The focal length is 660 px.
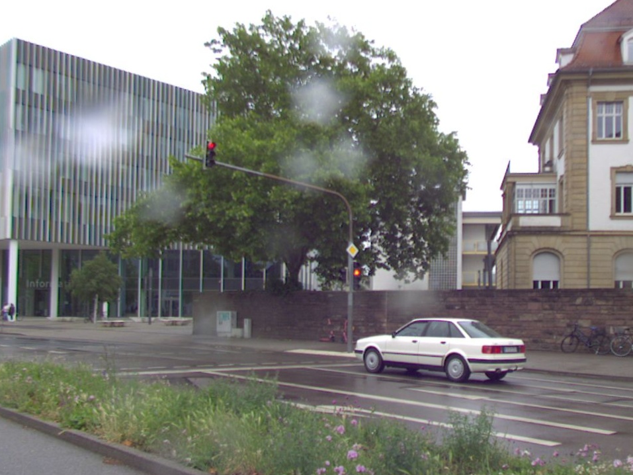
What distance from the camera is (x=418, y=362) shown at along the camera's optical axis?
589 inches

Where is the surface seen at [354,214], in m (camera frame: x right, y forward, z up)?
(1.56, 26.42, 0.89)

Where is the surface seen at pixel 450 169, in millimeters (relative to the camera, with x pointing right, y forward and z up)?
(6534, 31715, 3195)

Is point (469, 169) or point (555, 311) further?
point (469, 169)

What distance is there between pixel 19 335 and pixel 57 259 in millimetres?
37521

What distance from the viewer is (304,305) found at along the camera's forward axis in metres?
31.4

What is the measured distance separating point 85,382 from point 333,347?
724 inches

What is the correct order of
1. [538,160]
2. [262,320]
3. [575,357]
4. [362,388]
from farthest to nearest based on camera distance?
[538,160] > [262,320] > [575,357] > [362,388]

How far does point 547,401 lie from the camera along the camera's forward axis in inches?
463

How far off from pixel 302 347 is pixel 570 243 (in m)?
17.8

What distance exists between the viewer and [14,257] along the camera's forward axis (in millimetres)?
69858

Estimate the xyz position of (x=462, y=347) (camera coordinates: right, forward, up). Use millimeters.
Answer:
(3208, 14095, -2332)

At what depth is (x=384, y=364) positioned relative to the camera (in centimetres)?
1568

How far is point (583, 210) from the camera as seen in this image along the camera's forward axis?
122 feet

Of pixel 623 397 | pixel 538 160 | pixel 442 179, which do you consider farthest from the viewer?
pixel 538 160

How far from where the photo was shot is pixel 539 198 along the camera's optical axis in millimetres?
42780

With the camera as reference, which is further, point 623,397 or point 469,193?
point 469,193

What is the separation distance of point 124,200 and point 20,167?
11.4 metres

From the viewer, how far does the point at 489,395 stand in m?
13.4

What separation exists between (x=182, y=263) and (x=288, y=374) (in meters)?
63.9

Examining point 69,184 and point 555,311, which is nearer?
point 555,311

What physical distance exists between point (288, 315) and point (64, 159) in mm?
51067

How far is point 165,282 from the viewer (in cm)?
7825
